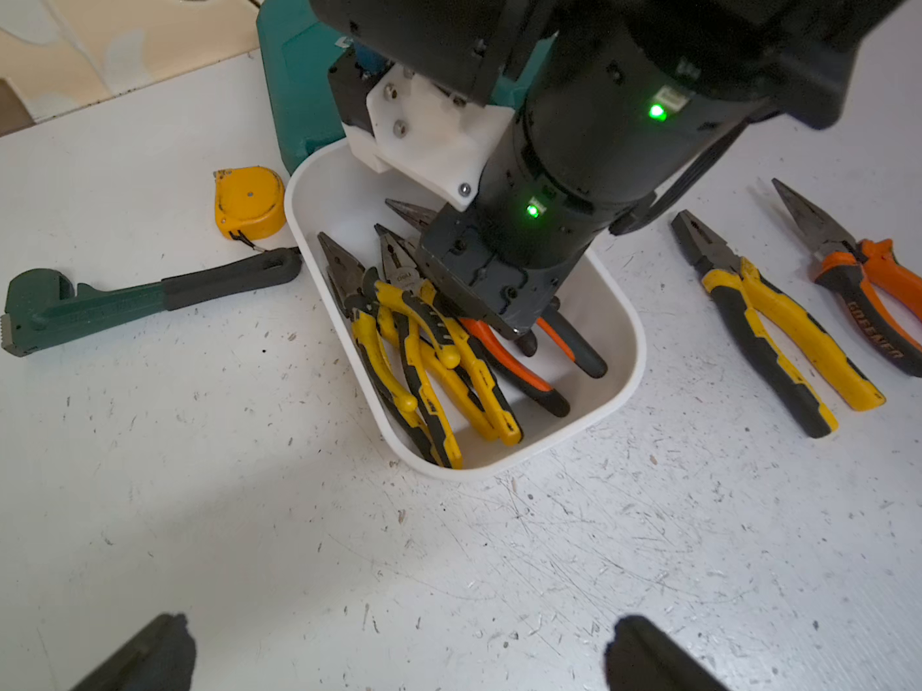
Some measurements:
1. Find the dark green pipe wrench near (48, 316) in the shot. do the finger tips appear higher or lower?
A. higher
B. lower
B
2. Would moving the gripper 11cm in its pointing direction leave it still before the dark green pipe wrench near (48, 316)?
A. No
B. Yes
B
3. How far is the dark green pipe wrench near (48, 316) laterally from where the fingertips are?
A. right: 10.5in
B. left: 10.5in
B
